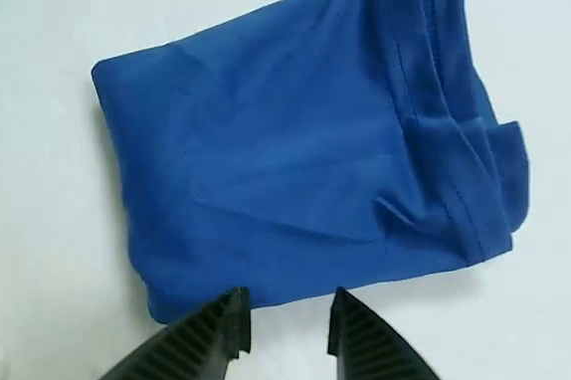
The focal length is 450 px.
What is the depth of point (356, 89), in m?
0.189
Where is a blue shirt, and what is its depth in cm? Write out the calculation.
Position in the image: (294, 150)
Edge pixels: (122, 186), (492, 109)
Apparent span = sqrt((492 - 122)^2 + (186 - 109)^2) = 378 px
True span ≈ 15.6 cm
Depth = focal length * true span / apparent span = 450 * 15.6 / 378 = 18.6 cm
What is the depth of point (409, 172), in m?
0.179
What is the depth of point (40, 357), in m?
0.191
